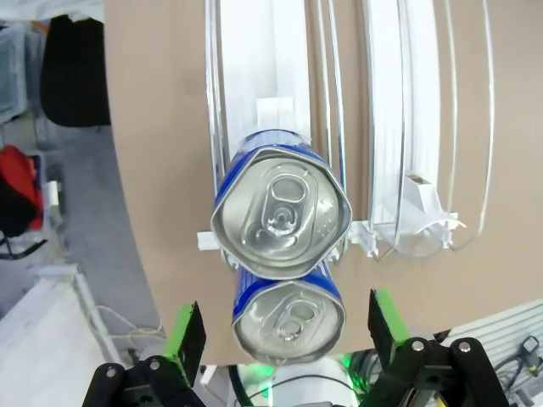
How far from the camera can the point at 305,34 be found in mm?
206

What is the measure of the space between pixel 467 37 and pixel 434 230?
0.186 meters

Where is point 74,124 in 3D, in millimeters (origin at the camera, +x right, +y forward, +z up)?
(-542, 666, 254)

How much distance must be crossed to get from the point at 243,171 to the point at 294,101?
0.139m

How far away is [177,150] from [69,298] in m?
1.414

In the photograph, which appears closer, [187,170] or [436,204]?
[436,204]

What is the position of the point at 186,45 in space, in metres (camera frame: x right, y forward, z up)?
(-0.072, 0.208, 0.138)

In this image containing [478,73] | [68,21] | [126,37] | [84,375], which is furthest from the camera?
[84,375]

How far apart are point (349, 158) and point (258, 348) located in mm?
170

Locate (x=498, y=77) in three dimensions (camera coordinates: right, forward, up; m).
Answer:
(0.217, 0.223, 0.140)

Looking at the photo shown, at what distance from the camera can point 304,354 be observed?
0.139 m

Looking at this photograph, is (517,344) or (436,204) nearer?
(436,204)

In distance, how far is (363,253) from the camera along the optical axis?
0.281 m

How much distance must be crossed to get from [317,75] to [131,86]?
0.152 meters

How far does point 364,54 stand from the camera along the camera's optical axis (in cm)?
21.5

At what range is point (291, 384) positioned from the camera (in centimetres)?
45.8

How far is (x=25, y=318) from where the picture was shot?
976 mm

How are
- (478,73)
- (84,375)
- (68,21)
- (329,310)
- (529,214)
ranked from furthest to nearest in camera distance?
(84,375) → (68,21) → (529,214) → (478,73) → (329,310)

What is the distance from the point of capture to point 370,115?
231mm

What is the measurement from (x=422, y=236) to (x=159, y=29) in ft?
0.993

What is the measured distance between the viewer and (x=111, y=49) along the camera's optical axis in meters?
0.204

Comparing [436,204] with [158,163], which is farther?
[158,163]

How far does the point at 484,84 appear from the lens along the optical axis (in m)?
0.226
